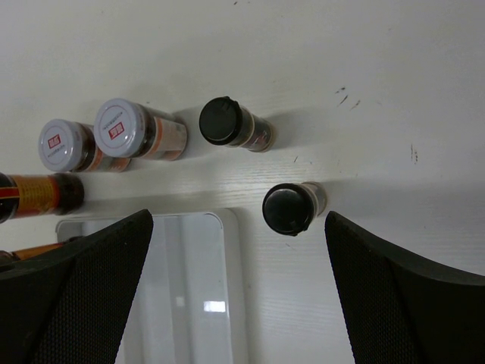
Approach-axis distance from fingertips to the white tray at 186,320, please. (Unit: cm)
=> 2.5 centimetres
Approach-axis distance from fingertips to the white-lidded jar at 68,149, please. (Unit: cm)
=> 15.7 centimetres
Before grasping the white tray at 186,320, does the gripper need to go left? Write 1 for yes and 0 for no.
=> 1
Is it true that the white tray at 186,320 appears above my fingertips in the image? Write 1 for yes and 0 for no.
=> 0
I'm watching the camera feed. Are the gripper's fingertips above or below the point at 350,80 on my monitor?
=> below
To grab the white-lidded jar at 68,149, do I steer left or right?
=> left
